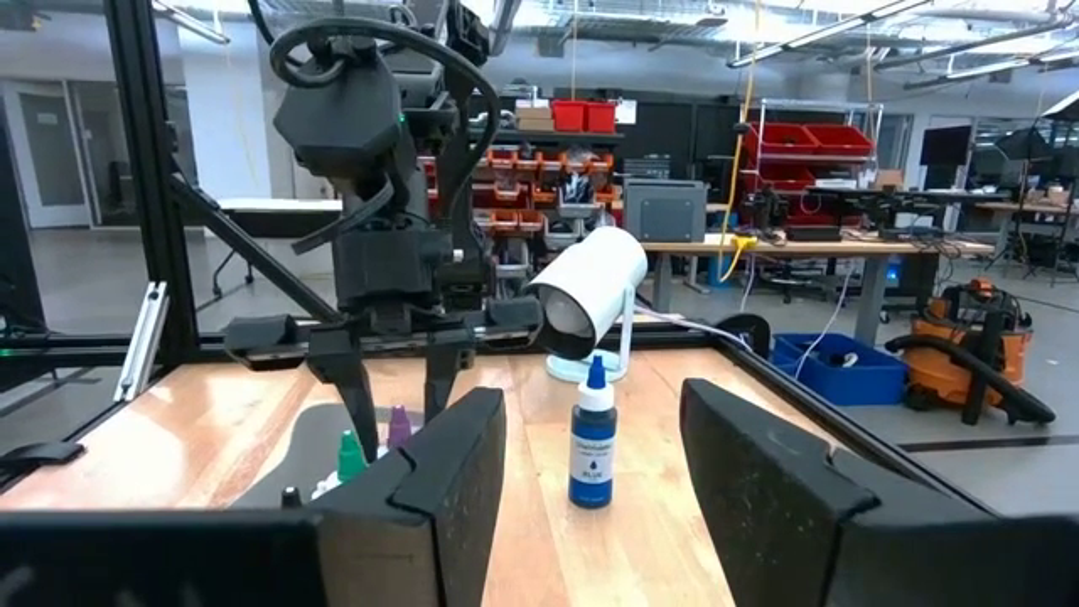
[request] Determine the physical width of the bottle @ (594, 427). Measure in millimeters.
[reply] 30 mm
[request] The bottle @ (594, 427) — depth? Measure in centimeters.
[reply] 38.7 cm
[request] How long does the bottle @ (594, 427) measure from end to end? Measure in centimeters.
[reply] 11.3 cm
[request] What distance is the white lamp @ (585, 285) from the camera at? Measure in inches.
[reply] 22.6 in
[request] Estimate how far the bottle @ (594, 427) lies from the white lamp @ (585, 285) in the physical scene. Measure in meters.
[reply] 0.216 m
